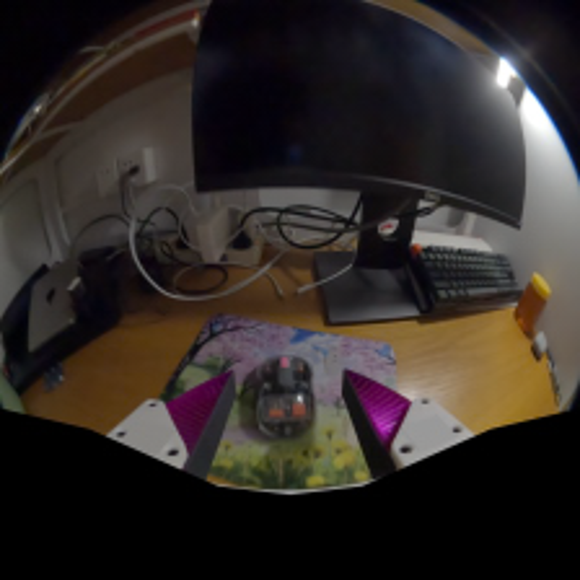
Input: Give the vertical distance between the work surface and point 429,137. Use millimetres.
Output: 265
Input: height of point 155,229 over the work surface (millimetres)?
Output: 46
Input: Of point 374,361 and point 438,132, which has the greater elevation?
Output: point 438,132
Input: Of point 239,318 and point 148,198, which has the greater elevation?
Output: point 148,198
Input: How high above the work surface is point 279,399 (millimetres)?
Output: 40
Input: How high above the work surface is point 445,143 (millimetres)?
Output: 264
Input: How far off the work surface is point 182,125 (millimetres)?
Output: 286
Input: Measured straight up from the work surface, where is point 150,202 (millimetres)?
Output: 115
